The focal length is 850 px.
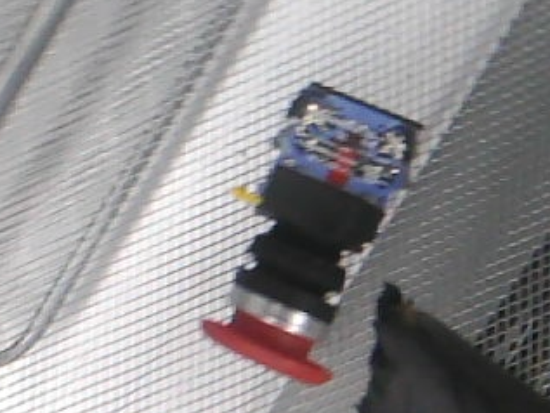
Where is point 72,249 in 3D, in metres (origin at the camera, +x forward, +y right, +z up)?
(0.346, -0.084, -0.018)

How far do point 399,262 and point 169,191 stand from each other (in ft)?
0.309

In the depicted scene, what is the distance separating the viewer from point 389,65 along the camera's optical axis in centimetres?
34.0

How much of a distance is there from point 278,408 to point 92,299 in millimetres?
87

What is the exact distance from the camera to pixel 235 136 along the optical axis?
13.43 inches

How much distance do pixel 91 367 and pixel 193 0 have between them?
15.6 cm

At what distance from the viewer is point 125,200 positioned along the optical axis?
34.4cm

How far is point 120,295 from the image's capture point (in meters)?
0.347

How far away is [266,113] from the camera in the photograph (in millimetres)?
341

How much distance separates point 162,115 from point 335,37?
0.075m

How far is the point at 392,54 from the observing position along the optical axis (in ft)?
1.115

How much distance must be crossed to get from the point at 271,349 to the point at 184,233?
0.110 m

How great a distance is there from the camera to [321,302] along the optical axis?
249 millimetres

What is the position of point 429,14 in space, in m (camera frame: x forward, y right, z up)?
(0.339, 0.059, 0.075)

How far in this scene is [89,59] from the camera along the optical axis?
33.6cm

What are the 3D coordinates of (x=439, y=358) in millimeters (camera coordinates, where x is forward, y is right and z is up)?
(100, 18, -17)

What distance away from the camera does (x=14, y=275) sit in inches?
13.58
